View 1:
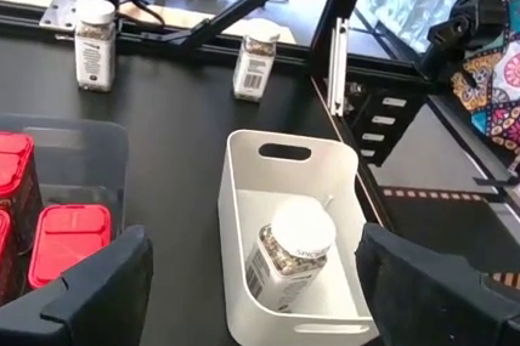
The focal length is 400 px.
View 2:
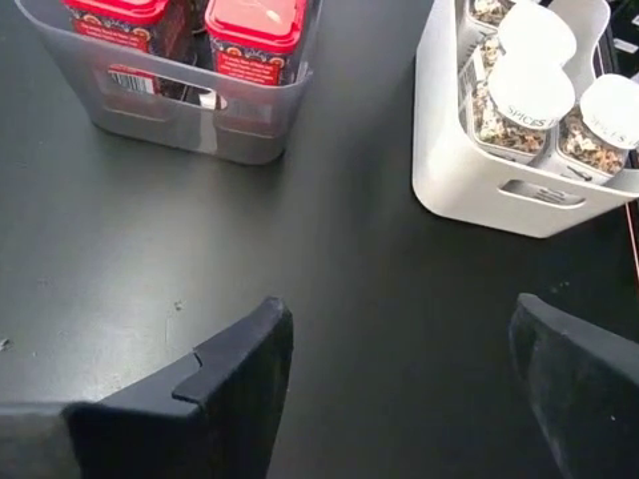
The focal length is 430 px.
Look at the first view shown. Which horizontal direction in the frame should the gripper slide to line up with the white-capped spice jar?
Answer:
left
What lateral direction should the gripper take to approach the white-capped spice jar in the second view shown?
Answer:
right
